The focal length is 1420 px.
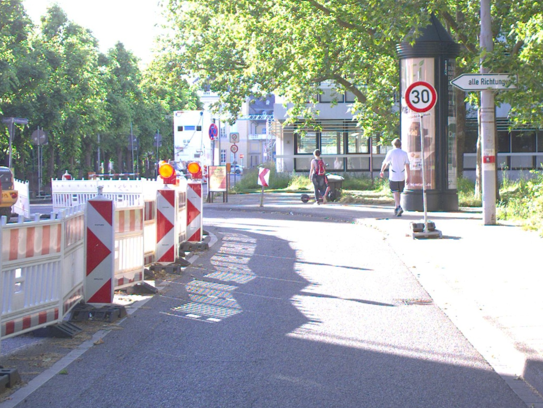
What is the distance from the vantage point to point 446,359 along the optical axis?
11553 millimetres

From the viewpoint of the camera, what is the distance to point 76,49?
71.5m

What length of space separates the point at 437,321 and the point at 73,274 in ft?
12.7

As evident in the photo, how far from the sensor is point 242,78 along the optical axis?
57.1 m

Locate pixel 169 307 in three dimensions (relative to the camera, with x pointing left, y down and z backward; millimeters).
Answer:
(1101, 1113, -15401)

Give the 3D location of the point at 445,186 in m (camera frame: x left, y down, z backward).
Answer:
(-4.53, -0.46, -36.74)

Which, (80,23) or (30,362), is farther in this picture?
(80,23)

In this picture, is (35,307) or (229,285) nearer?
(35,307)

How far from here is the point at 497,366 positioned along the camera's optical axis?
1126 centimetres

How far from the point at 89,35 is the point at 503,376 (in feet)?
226

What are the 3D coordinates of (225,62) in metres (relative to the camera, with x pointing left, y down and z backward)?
(1.80, -5.54, -55.98)

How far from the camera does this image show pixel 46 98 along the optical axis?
64.9 metres

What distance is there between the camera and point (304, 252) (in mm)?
24287

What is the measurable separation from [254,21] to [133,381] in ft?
98.4

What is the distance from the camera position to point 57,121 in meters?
69.3

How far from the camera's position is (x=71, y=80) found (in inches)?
2842

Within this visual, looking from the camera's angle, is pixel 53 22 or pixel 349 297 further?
pixel 53 22

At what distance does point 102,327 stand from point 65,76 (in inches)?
2298

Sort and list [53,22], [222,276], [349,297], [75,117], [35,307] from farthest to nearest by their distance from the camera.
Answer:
[53,22]
[75,117]
[222,276]
[349,297]
[35,307]

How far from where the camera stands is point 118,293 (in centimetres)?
1409

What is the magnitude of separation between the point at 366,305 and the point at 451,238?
9777 millimetres

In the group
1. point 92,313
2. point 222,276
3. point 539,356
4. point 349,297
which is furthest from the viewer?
point 222,276

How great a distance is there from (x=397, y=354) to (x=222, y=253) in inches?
486
